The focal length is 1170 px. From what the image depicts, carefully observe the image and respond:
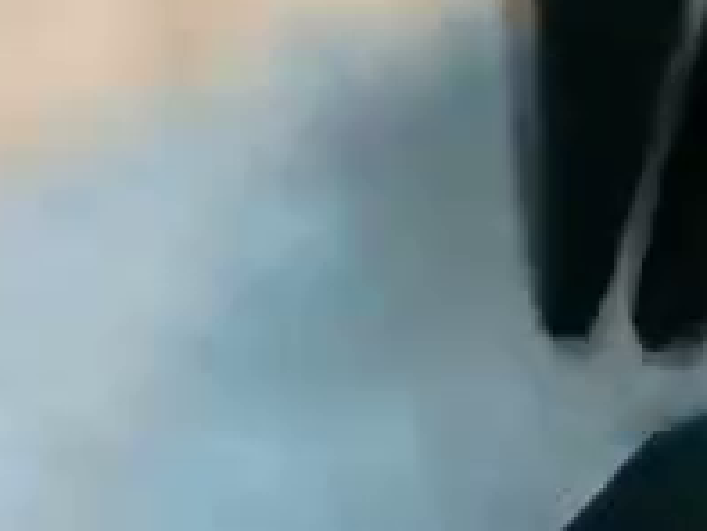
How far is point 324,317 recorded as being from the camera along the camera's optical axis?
215 millimetres

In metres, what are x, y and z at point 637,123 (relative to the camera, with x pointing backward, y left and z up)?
(-0.085, -0.021, 0.011)

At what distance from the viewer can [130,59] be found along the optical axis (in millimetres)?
217

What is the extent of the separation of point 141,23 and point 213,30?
1.2 cm

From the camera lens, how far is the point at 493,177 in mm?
208

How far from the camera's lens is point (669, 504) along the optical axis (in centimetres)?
8.0

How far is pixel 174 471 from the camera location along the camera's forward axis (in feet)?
0.705

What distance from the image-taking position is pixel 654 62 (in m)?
0.082

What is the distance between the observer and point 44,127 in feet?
0.722

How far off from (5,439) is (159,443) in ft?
0.082

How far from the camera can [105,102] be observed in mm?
217

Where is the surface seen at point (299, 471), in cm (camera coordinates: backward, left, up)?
(-21.2, 0.8, -3.6)

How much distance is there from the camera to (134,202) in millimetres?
219

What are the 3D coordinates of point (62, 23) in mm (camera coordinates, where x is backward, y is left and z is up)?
(-219, 47, 41)
